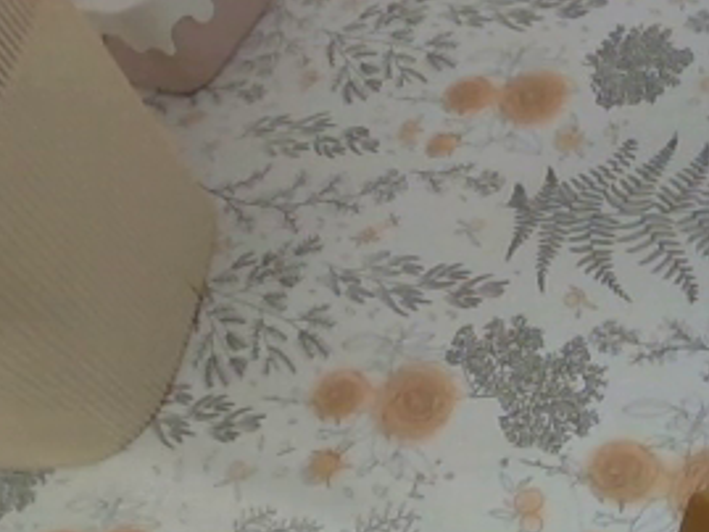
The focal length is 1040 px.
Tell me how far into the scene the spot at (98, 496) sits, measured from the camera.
About 56.2 cm
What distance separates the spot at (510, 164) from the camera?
About 57.5 cm
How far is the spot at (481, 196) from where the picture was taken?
About 57.1 cm
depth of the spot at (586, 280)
About 51.5 cm
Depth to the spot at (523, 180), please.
About 56.5 cm
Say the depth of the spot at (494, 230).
About 55.4 cm
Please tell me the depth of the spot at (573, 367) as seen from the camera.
About 49.2 cm
